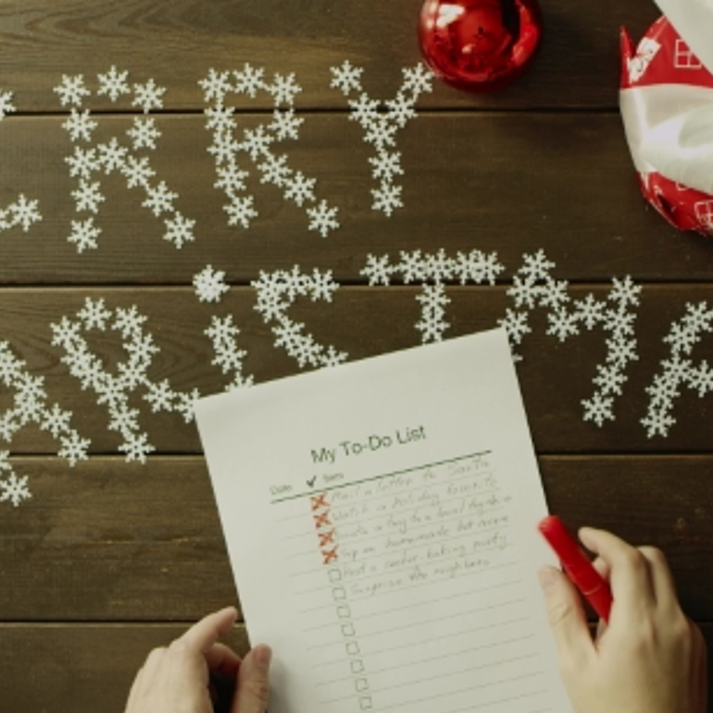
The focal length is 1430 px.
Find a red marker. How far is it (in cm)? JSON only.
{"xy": [577, 565], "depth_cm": 87.4}
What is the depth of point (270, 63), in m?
0.925
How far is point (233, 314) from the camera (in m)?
0.928
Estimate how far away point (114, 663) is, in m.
0.944
